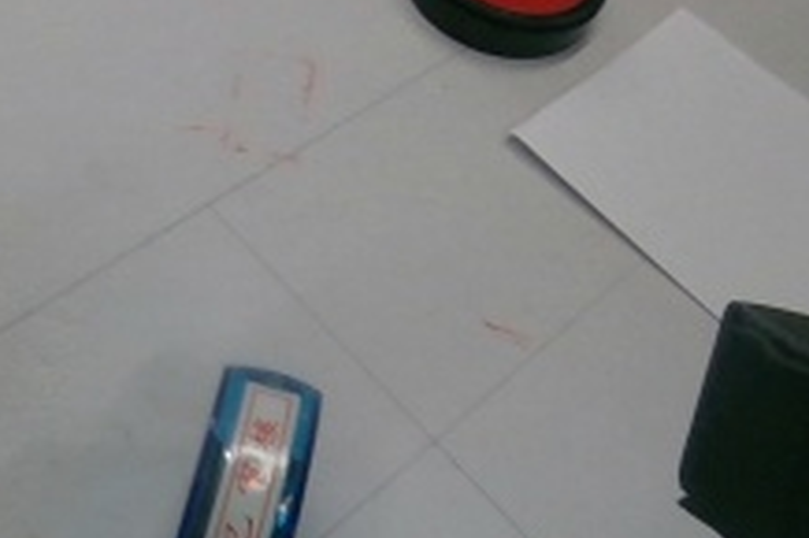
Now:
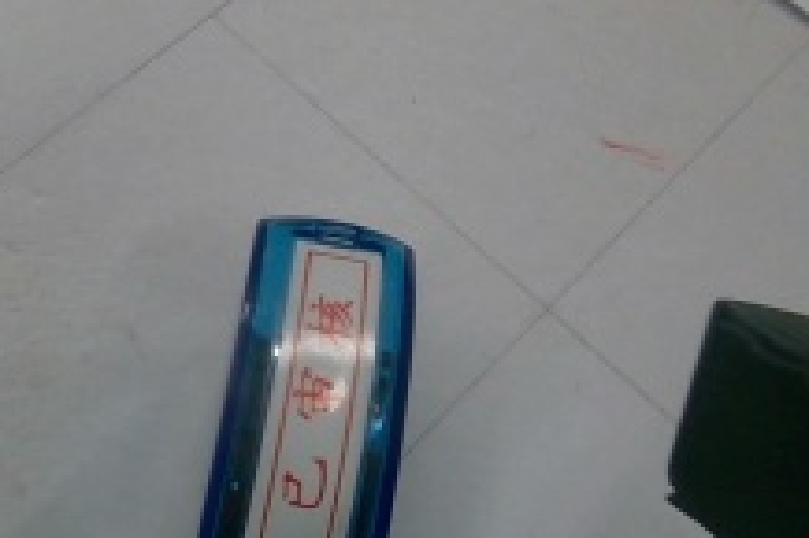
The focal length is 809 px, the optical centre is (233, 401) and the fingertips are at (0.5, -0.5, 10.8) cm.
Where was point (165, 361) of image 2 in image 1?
[150, 455]
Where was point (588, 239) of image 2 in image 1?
[468, 393]
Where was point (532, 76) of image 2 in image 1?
[437, 271]
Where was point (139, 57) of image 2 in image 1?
[151, 230]
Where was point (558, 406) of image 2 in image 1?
[436, 513]
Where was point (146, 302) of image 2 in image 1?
[141, 410]
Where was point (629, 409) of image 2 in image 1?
[488, 519]
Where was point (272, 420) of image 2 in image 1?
[222, 491]
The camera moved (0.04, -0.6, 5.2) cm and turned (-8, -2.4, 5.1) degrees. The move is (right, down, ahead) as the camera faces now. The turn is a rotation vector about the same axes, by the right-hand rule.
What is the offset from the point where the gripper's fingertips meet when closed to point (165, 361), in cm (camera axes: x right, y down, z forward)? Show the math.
In image 1: (150, 455)
Lens distortion: small
Corrected for the turn = (150, 455) rotated by (8, 2.4, -5.1) degrees = (184, 348)
Shift in x = 184 - 165 = 19 px
Pixels from centre = 184 - 233 = -49 px
Depth = (focal length · move right - pixels from centre · move ahead) / shift = (809 · 0.04 - (-49) · 5.2) / 19 = (32.36 - (-254.8)) / 19 = 287.16 / 19 = 15.1 cm
Right of the camera = (x - centre x) · depth / focal length = (165 - 233) · 15.1 / 809 = -1.3 cm
Down from the camera = (y - centre y) · depth / focal length = (361 - 401) · 15.1 / 809 = -0.7 cm
Offset = (right, down, depth) - fingertips = (-1.3, -0.7, 15.1) - (0.5, -0.5, 10.8) = (-1.8, -0.2, 4.3) cm
Would the fingertips close on that exact spot? no
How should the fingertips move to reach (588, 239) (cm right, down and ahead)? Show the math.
In image 1: (468, 393)
Lens distortion: small
Corrected for the turn = (468, 393) rotated by (8, 2.4, -5.1) degrees = (502, 255)
Shift in x = 502 - 588 = -86 px
Pixels from centre = 502 - 233 = 269 px
Depth = (focal length · move right - pixels from centre · move ahead) / shift = (809 · 0.04 - 269 · 5.2) / (-86) = (32.36 - 1398.8) / (-86) = -1366.44 / (-86) = 15.9 cm
Right of the camera = (x - centre x) · depth / focal length = (588 - 233) · 15.9 / 809 = 7.0 cm
Down from the camera = (y - centre y) · depth / focal length = (239 - 401) · 15.9 / 809 = -3.2 cm
Offset = (right, down, depth) - fingertips = (7.0, -3.2, 15.9) - (0.5, -0.5, 10.8) = (6.5, -2.7, 5.1) cm
Would the fingertips close on that exact spot? no
